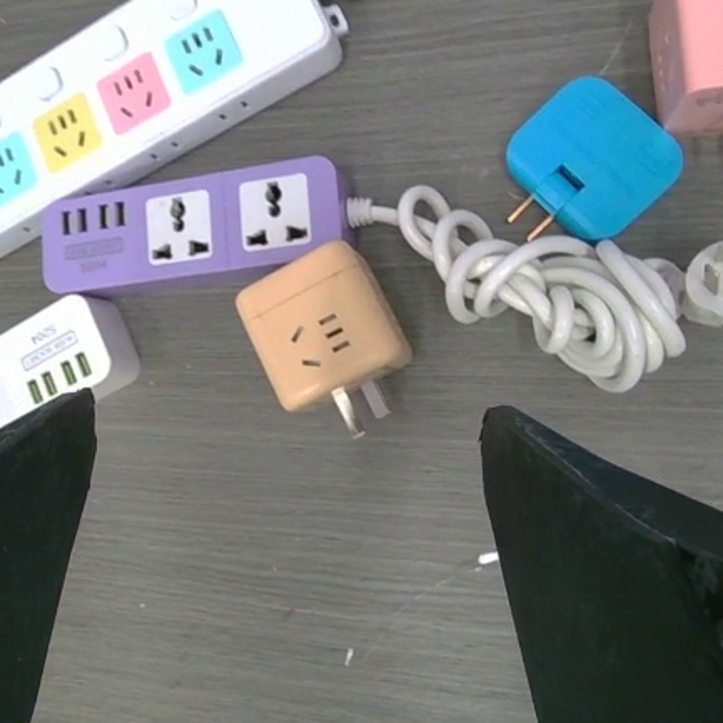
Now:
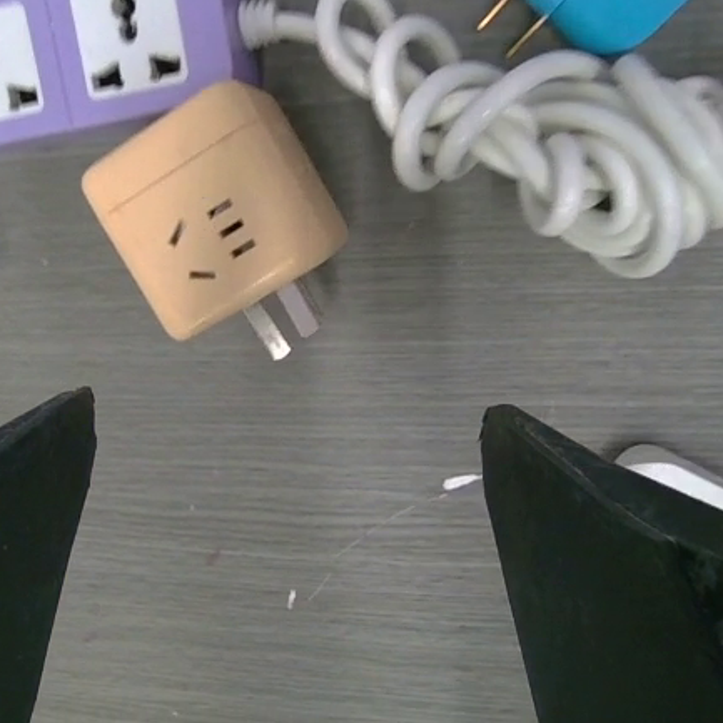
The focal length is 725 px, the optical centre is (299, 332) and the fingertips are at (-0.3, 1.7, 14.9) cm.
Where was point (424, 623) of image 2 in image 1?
[460, 686]
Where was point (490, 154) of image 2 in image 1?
[511, 298]
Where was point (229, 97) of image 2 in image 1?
[339, 249]
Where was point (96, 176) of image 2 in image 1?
[246, 294]
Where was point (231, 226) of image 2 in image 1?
[334, 331]
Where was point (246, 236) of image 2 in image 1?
[343, 338]
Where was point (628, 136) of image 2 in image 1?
[604, 288]
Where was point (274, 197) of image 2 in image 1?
[365, 314]
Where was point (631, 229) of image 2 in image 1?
[610, 353]
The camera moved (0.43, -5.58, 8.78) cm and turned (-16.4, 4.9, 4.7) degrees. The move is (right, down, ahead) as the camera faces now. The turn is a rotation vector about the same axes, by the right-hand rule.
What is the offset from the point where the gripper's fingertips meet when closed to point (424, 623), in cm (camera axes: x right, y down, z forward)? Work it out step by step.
Match in image 1: (460, 686)
Lens distortion: small
Corrected for the turn = (460, 686) rotated by (16.4, -4.9, -4.7) degrees = (402, 442)
Parallax in y = 442 - 623 = -181 px
Pixels from centre = 442 - 332 = 110 px
Depth = (focal length * move down - pixels from centre * move ahead) / parallax = (725 * (-5.58) - 110 * 8.78) / (-181) = (-4045.5 - 965.8) / (-181) = -5011.3 / (-181) = 27.7 cm
Right of the camera = (x - centre x) * depth / focal length = (424 - 299) * 27.7 / 725 = 4.8 cm
Down from the camera = (y - centre y) * depth / focal length = (623 - 332) * 27.7 / 725 = 11.1 cm
From the fingertips = (right, down, depth) - fingertips = (4.8, 11.1, 27.7) - (-0.3, 1.7, 14.9) = (5.1, 9.4, 12.8) cm
Would closing now pinch that exact spot? no
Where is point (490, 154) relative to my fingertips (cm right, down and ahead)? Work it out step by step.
Match in image 1: (511, 298)
Lens distortion: small
Corrected for the turn = (511, 298) rotated by (16.4, -4.9, -4.7) degrees = (443, 69)
Parallax in y = 69 - 154 = -85 px
Pixels from centre = 69 - 332 = -263 px
Depth = (focal length * move down - pixels from centre * move ahead) / parallax = (725 * (-5.58) - (-263) * 8.78) / (-85) = (-4045.5 - (-2309.14)) / (-85) = -1736.36 / (-85) = 20.4 cm
Right of the camera = (x - centre x) * depth / focal length = (490 - 299) * 20.4 / 725 = 5.4 cm
Down from the camera = (y - centre y) * depth / focal length = (154 - 332) * 20.4 / 725 = -5.0 cm
From the fingertips = (right, down, depth) - fingertips = (5.4, -5.0, 20.4) - (-0.3, 1.7, 14.9) = (5.7, -6.7, 5.5) cm
Would closing now pinch that exact spot? no
